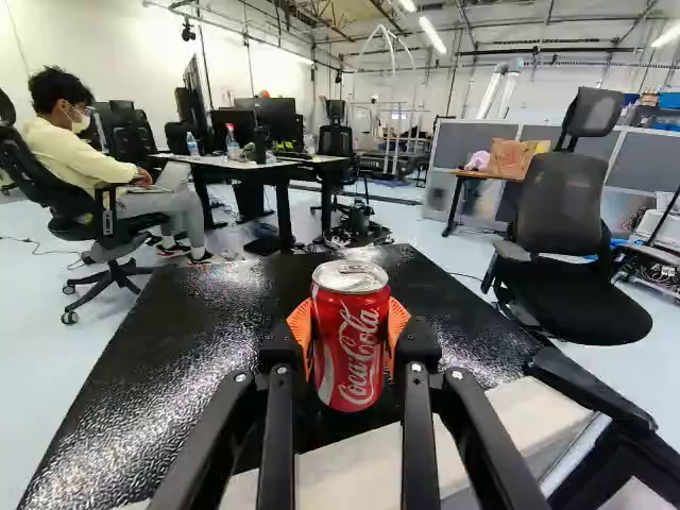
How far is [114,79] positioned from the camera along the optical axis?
4759mm

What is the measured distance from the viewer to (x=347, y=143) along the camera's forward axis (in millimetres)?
2832

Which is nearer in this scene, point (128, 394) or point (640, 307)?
point (128, 394)

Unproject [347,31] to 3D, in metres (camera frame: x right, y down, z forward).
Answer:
(-0.060, -6.072, 6.406)

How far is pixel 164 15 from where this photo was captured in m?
4.867

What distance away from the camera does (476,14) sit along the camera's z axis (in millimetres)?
5599

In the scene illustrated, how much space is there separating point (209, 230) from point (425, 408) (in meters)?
3.239

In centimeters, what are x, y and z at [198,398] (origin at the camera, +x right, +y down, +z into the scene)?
(-12.9, 11.2, 21.4)

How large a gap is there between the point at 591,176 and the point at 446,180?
7.495ft

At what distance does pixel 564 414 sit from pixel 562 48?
8728mm

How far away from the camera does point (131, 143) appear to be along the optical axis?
2.298 meters

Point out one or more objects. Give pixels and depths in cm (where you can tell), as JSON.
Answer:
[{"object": "black office chair", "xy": [563, 213], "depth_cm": 115.7}, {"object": "desk", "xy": [232, 163]}]

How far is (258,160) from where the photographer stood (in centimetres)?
179.0

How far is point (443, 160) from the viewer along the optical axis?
3168 millimetres

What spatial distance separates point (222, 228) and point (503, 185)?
3.328 meters

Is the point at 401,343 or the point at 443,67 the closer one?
the point at 401,343

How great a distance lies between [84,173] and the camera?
3.623ft

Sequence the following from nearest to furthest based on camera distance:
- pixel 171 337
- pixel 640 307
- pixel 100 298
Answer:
pixel 171 337 < pixel 640 307 < pixel 100 298
